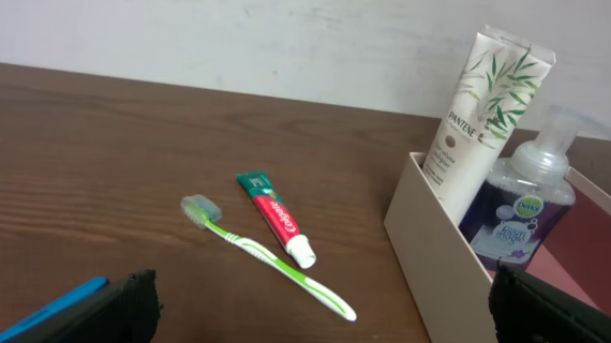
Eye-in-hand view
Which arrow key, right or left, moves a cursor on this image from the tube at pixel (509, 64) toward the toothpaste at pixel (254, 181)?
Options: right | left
left

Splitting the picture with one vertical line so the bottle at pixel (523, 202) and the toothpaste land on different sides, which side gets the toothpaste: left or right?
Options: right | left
left

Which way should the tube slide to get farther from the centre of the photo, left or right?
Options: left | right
right

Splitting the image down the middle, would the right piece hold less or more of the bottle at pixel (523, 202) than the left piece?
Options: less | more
more

